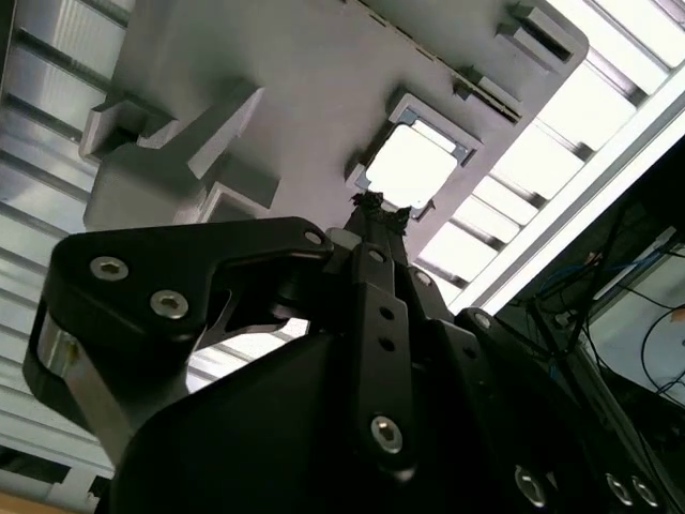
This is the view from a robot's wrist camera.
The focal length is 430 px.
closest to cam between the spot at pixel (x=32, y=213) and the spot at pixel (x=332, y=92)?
spot at pixel (x=332, y=92)

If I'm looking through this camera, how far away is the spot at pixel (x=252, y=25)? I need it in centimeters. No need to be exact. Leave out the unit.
22

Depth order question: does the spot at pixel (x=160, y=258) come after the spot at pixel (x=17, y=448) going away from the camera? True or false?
false

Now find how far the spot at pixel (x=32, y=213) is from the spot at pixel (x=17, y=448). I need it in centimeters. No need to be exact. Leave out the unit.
30

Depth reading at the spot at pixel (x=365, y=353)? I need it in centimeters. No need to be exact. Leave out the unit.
8

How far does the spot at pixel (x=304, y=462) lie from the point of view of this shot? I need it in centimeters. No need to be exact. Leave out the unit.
6

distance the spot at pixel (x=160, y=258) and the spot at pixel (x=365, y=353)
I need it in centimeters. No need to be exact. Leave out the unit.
4

